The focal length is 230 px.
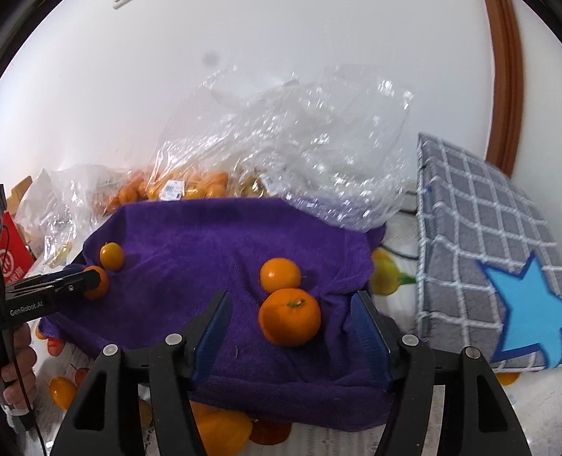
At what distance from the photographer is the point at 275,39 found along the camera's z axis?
11.74 inches

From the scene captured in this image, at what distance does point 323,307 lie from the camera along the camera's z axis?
16.8 centimetres

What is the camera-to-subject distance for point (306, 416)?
0.10 m

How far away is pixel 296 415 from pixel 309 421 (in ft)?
0.04

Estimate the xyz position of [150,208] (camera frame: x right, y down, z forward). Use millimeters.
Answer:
(-186, -29, 288)

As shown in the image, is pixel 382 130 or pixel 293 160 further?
pixel 293 160

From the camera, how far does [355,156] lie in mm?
247

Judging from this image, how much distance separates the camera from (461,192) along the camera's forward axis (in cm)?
21.7

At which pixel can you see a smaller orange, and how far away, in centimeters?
(280, 274), 17.8 centimeters

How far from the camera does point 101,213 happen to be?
32.1 cm

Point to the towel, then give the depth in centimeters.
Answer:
[198, 235], 27.0 centimeters

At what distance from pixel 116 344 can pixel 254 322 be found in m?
0.13

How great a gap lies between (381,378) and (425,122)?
0.46m

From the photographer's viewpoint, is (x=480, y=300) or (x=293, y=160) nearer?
(x=480, y=300)

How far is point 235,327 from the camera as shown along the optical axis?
165 mm

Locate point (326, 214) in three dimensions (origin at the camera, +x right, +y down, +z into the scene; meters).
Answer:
(0.046, -0.014, 0.230)

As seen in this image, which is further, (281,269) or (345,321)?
(281,269)

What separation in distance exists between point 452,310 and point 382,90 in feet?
0.69

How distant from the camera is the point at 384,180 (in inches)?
9.15

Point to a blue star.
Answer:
(534, 313)
